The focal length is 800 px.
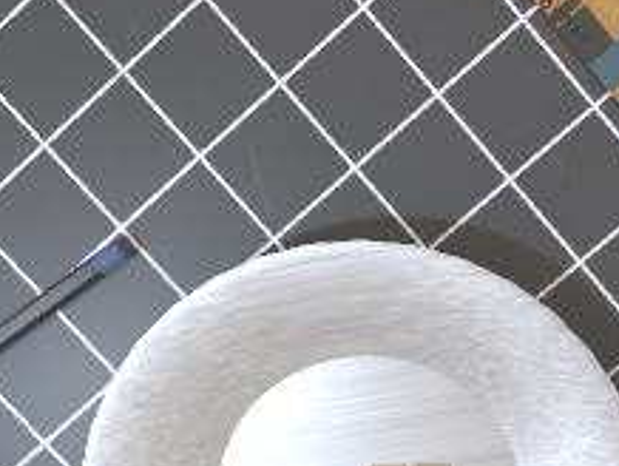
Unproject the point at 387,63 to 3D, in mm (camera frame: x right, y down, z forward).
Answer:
(27, -55, 266)

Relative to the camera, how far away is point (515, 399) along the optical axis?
0.845 feet

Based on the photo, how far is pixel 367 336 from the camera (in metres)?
0.268

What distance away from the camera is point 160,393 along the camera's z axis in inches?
10.85

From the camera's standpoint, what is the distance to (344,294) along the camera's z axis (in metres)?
0.261

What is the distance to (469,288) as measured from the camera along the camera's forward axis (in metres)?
0.249

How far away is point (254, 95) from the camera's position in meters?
0.276

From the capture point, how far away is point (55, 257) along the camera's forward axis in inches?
11.60

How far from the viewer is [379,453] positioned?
0.273 meters
